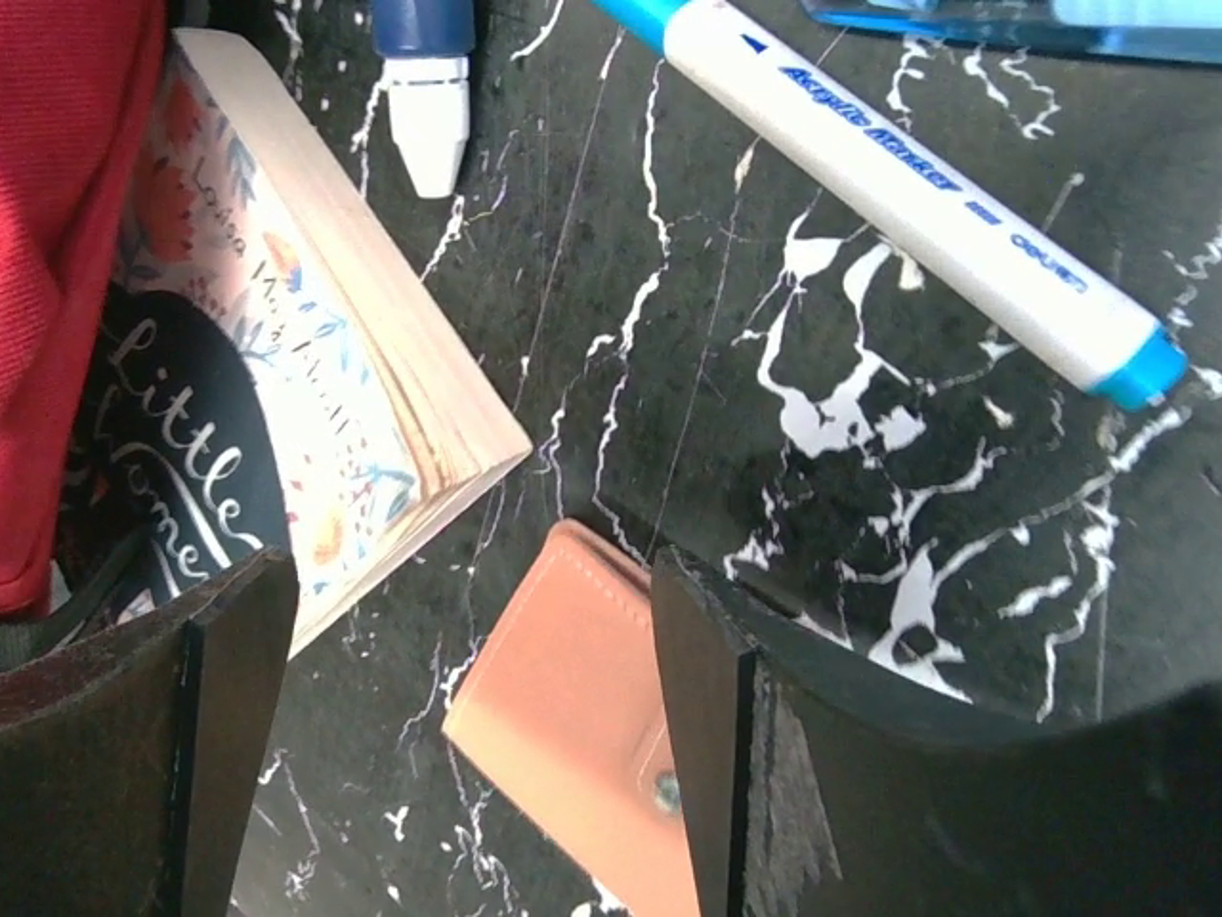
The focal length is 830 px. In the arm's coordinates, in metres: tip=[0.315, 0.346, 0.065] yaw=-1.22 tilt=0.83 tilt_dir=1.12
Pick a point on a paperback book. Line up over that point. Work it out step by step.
Paperback book: at (296, 365)
Spot straight below the gripper: (602, 494)
Offset right in the picture: about -0.065 m
Offset up in the picture: about 0.027 m
Picture right, in the arm's axes = (cos(yaw), sin(yaw)) = (cos(-1.22), sin(-1.22)) = (0.344, -0.939)
Picture up, in the arm's axes = (-sin(yaw), cos(yaw)) = (0.939, 0.344)
Move = offset right * picture right + offset up * picture up = -0.065 * (0.344, -0.939) + 0.027 * (0.939, 0.344) = (0.003, 0.070) m
New position = tip + move = (0.315, 0.346) + (0.003, 0.070) = (0.318, 0.416) m
Length of the move = sqrt(0.003^2 + 0.070^2) = 0.070 m
Lined up already (within 0.02 m)? 0.070 >= 0.02, so no
